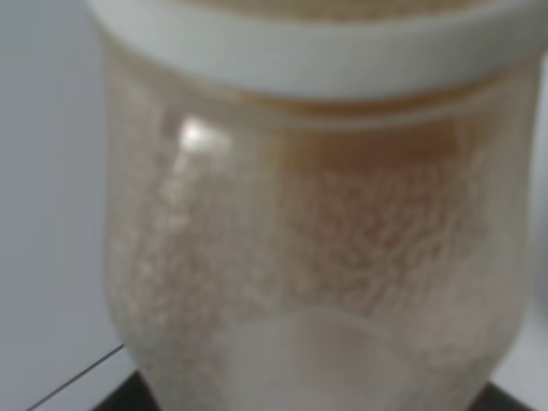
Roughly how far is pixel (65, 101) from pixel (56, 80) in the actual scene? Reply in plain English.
I'd say 1.3 centimetres.

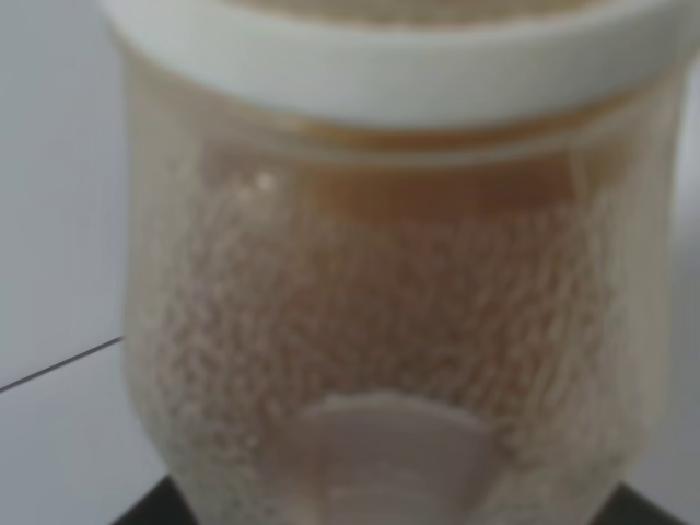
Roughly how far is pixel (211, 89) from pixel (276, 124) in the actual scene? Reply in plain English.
I'd say 2.8 centimetres.

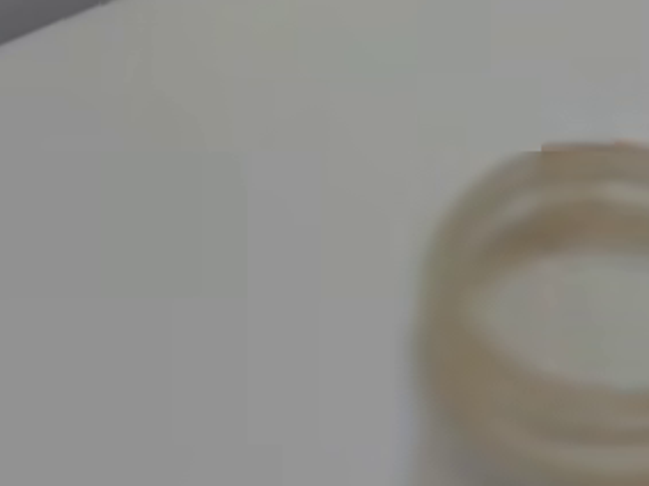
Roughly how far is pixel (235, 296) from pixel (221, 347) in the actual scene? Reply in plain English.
I'd say 1.6 centimetres.

